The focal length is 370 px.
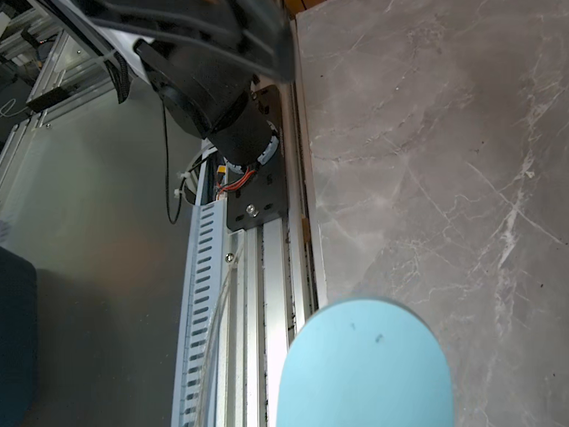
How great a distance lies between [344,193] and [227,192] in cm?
14.4

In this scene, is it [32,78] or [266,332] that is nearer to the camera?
[266,332]

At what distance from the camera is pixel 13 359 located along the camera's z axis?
433 millimetres

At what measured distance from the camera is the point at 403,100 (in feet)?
1.310

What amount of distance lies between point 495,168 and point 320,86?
0.250 metres

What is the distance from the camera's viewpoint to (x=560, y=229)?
0.248 m

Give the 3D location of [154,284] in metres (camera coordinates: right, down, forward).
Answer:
(-0.136, 0.074, 0.443)

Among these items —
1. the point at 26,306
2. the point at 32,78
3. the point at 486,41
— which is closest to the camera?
the point at 486,41

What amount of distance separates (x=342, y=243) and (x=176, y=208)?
235mm

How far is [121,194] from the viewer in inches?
22.23

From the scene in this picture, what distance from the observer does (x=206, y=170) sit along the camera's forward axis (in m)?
0.504

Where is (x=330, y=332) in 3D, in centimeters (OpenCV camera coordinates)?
(1.0, 2.4, 8.0)

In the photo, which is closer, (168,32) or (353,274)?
(168,32)

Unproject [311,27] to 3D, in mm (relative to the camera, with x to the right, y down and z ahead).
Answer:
(44, -250, 563)

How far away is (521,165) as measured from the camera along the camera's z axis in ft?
0.953

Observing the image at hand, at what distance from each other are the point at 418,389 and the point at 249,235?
0.345m

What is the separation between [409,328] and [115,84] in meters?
0.740

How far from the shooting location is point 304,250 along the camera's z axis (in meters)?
0.365

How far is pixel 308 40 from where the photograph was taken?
54.7 cm

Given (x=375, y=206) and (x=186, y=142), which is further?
(x=186, y=142)

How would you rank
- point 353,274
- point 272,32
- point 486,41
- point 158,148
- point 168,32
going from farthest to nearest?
1. point 158,148
2. point 486,41
3. point 353,274
4. point 168,32
5. point 272,32

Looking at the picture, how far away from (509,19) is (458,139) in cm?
16.3

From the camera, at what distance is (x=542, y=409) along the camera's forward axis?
0.201 m
